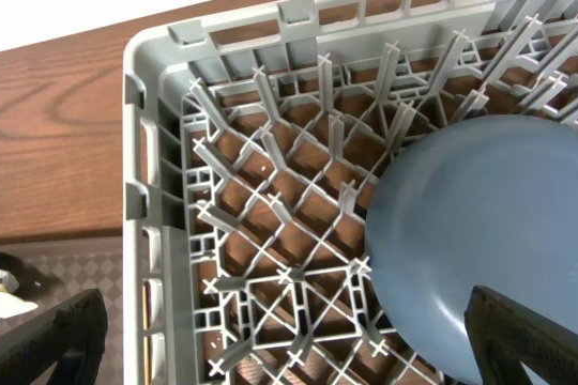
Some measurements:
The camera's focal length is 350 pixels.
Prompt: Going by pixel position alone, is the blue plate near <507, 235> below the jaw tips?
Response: No.

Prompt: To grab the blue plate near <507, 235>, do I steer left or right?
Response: Right.

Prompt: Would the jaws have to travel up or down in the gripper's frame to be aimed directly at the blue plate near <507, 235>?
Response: Down.

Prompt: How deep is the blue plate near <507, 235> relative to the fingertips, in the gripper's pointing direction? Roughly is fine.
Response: 11 centimetres.

